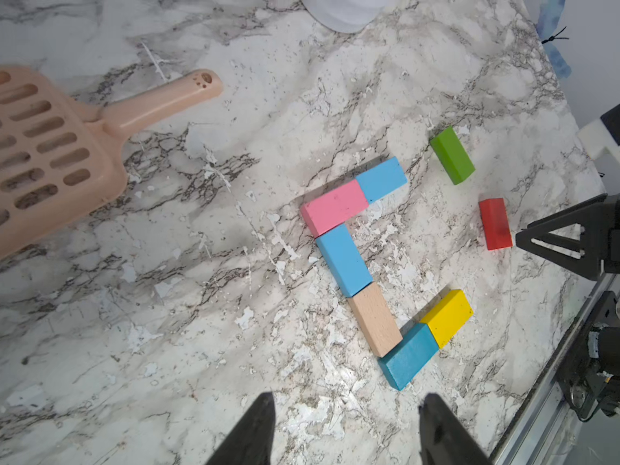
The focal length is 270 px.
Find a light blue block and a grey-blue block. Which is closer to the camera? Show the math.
Light blue block: pixel (335, 243), depth ~ 24.7 cm
Grey-blue block: pixel (384, 178), depth ~ 28.1 cm
Comparison: 24.7 < 28.1
Closer: light blue block
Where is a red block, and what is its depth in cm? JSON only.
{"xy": [493, 207], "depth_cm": 34.3}
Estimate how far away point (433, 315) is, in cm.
28.6
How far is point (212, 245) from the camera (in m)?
0.218
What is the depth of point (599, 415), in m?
0.402
